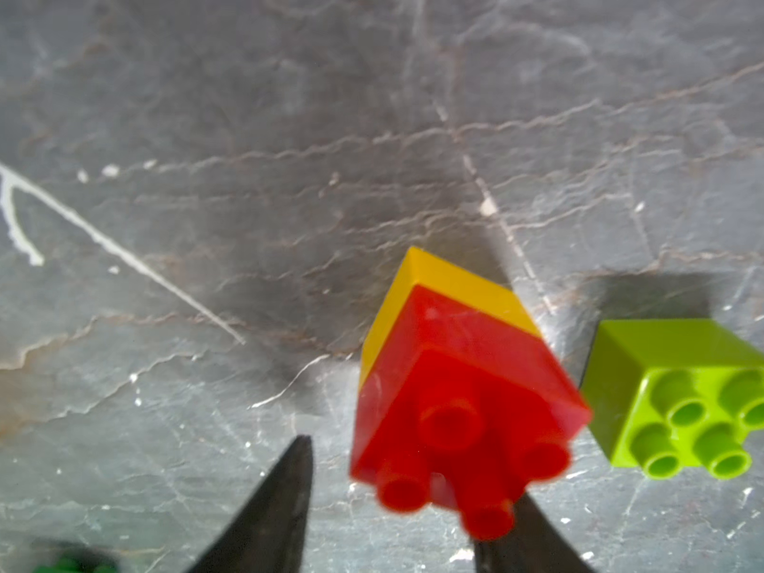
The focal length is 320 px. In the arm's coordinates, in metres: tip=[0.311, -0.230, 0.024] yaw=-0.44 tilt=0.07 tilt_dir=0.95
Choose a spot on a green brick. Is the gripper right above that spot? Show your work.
Green brick: pixel (680, 385)
Where the gripper would land: (387, 423)
Gap right in the image ≈ 0.069 m
Gap up in the image ≈ 0.031 m
Image right, in the arm's axes = (cos(yaw), sin(yaw)) = (cos(-0.44), sin(-0.44)) = (0.905, -0.426)
Image up, in the arm's axes = (-sin(yaw), cos(yaw)) = (0.426, 0.905)
Move = gap right * image right + gap up * image up = 0.069 * (0.905, -0.426) + 0.031 * (0.426, 0.905) = (0.076, -0.001) m
New position = tip + move = (0.311, -0.230) + (0.076, -0.001) = (0.387, -0.231) m
Distance to move = sqrt(0.076^2 + (-0.001)^2) = 0.076 m
Lined up (within 0.02 m)? 0.076 >= 0.02, so no
